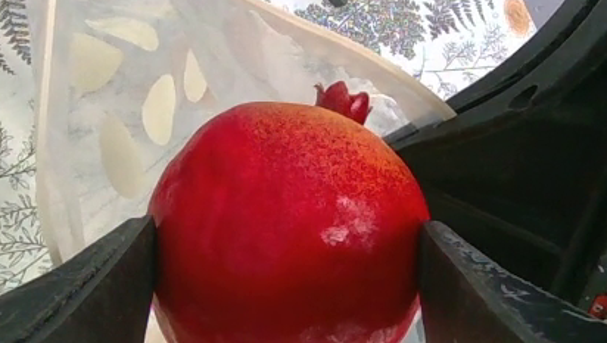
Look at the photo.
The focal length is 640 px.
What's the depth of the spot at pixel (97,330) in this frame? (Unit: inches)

around 4.1 inches

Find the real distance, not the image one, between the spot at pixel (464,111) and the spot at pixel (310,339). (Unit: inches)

around 3.4 inches

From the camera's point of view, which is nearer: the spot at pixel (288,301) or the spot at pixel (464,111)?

the spot at pixel (288,301)

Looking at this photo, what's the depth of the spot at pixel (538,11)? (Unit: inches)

around 25.7 inches

